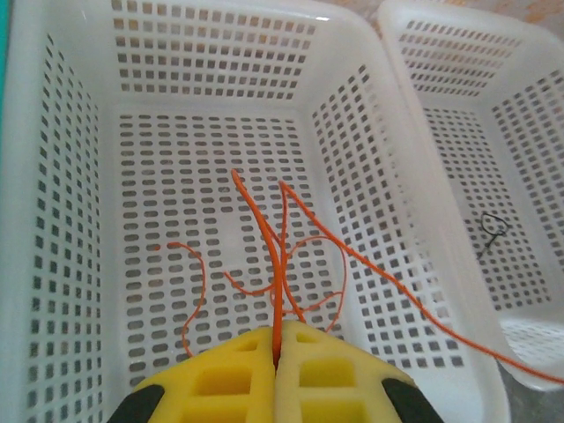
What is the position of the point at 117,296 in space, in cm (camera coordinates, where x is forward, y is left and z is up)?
(25.1, 11.7, -6.1)

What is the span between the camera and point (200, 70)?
30.7 cm

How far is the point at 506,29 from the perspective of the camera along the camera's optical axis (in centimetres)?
38.3

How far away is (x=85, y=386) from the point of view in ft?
0.656

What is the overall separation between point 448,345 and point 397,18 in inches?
11.69

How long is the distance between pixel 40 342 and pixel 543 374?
11.50 inches

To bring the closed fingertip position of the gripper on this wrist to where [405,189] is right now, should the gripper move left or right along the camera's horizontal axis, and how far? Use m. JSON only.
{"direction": "right", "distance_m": 0.096}

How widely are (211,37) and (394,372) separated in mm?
291

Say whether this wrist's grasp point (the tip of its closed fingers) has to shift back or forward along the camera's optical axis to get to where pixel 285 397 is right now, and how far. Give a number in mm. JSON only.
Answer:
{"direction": "back", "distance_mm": 35}

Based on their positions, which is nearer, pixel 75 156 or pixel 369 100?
pixel 75 156

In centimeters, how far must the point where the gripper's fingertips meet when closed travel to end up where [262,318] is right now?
19.2

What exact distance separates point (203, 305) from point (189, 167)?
0.120 meters

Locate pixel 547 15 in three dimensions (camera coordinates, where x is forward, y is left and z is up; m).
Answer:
(0.456, -0.357, 0.260)

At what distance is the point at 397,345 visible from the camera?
0.862 ft

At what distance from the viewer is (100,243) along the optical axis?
0.250m

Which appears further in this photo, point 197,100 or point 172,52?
point 197,100

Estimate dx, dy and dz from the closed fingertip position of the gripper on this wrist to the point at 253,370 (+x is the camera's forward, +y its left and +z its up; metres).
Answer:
(-0.025, 0.006, 0.003)

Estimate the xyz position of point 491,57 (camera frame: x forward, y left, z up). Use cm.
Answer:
(41.1, -25.6, 18.5)

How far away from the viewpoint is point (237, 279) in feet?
0.932

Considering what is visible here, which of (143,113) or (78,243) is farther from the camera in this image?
(143,113)

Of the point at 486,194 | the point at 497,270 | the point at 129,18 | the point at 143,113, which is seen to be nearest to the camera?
the point at 129,18

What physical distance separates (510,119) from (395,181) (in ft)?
0.942

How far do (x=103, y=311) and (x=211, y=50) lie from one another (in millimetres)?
224

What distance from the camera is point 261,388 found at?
0.061 m

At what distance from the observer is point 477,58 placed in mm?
408

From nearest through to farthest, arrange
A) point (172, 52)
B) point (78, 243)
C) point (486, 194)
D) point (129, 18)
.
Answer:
point (78, 243), point (129, 18), point (172, 52), point (486, 194)

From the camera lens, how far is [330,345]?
0.076m
